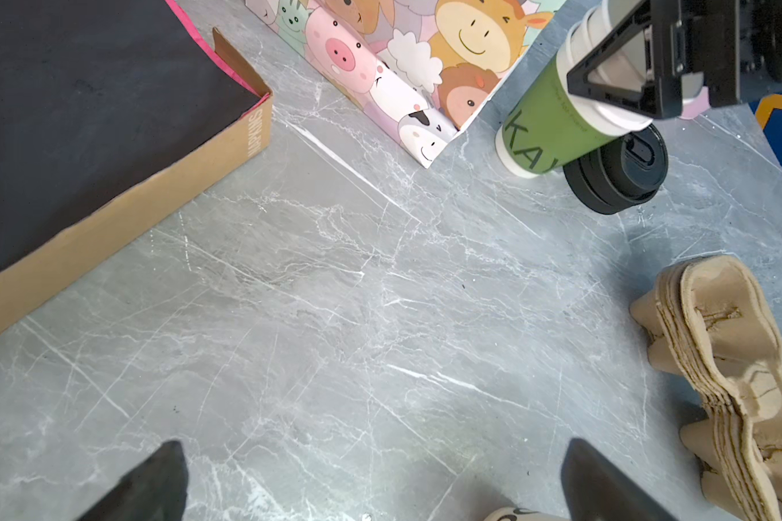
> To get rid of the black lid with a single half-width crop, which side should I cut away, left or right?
right
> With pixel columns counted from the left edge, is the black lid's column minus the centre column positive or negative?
positive
